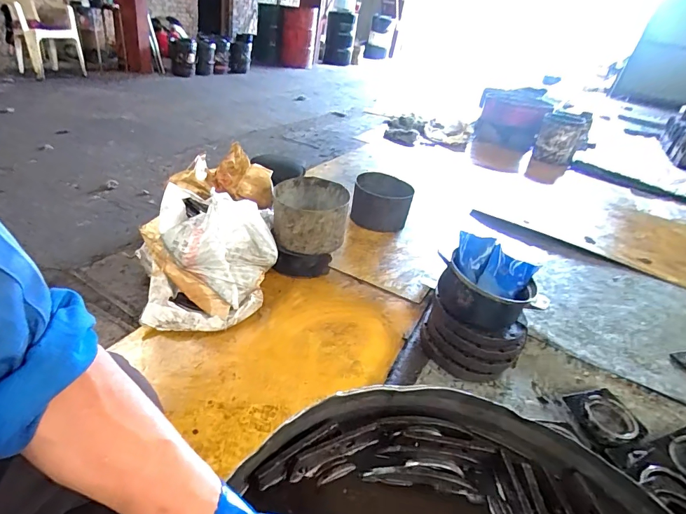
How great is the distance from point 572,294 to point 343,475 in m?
1.457

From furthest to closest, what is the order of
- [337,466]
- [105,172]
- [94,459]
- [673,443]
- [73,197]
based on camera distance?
[105,172]
[73,197]
[673,443]
[337,466]
[94,459]

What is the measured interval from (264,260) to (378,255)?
1.761ft

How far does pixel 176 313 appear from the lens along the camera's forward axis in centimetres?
115.4

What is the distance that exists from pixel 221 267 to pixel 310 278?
0.399 m

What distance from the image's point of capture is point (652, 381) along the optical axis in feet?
4.221

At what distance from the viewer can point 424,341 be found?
122.2 cm

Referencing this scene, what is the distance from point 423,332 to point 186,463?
3.230 ft

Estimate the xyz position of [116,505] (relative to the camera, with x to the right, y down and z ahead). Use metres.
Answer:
(-0.192, 0.210, 0.315)

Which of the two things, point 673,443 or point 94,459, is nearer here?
point 94,459

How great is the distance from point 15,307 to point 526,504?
57.8 cm

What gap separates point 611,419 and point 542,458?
0.665m

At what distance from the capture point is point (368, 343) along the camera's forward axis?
125.6 cm

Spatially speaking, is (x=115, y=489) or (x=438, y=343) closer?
(x=115, y=489)

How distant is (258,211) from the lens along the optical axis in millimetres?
1426

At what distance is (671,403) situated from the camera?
1.152 meters

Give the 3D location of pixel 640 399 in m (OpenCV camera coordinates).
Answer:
(0.788, 0.383, 1.165)

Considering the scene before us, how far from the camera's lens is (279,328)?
4.216 feet

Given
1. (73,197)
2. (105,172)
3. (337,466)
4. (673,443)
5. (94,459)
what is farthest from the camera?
(105,172)

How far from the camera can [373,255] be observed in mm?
1710

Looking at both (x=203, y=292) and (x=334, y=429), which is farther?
(x=203, y=292)

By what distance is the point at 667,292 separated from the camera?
175.7 cm

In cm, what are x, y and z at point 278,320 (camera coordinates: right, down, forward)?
(-22.0, 21.3, 131.3)
